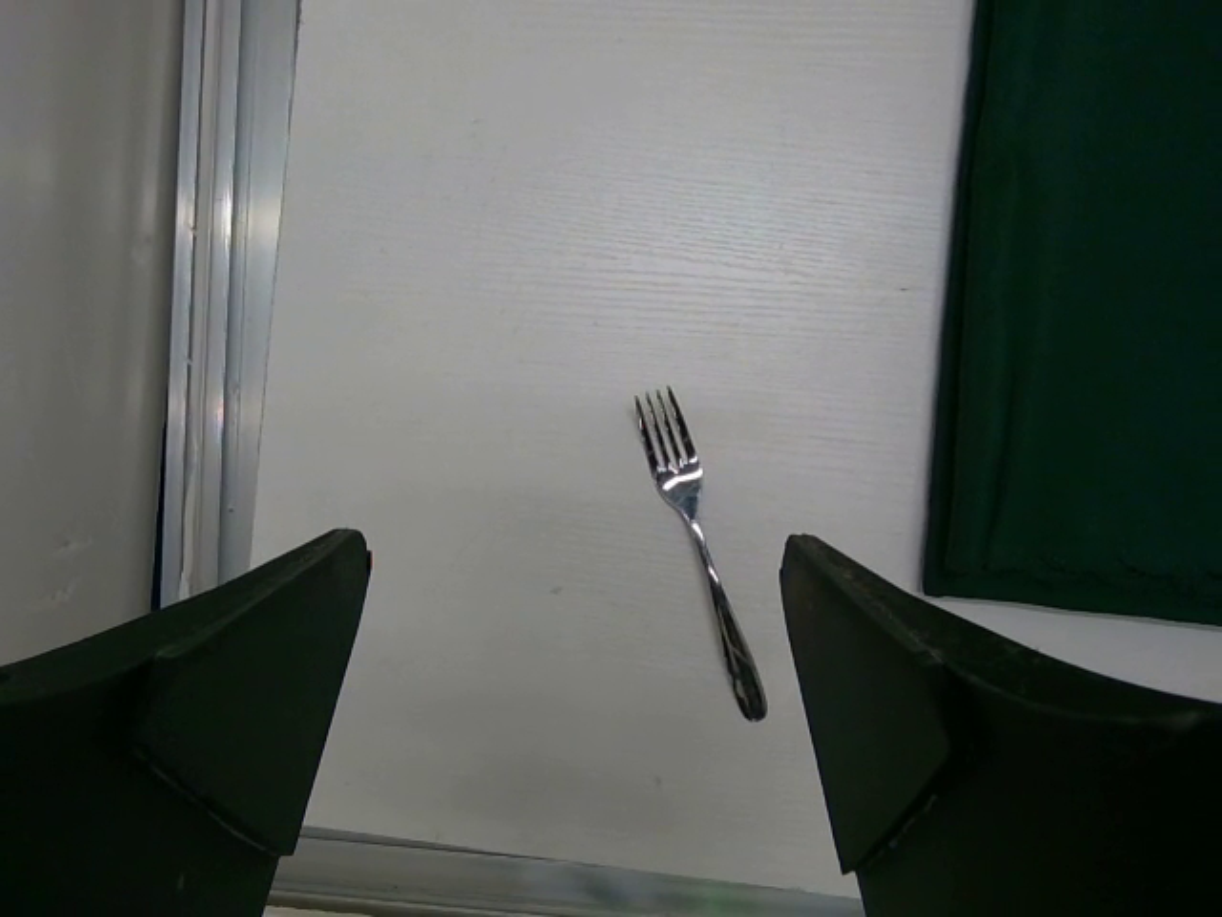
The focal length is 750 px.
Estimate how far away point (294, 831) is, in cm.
11.8
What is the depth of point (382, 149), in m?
0.364
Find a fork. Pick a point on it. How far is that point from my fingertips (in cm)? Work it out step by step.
Where the fingertips would meet: pixel (569, 550), depth ≈ 14.9 cm
Fork: pixel (676, 469), depth ≈ 35.7 cm
Ahead = object depth - fingertip depth = 35.7 - 14.9 = 20.8 cm
Right of the fingertips ≈ 4.3 cm
Down from the fingertips ≈ -1.5 cm
Total distance = sqrt(ahead^2 + right^2 + down^2) = sqrt(20.8^2 + 4.3^2 + (-1.5)^2) = 21.3 cm
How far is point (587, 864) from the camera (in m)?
0.369
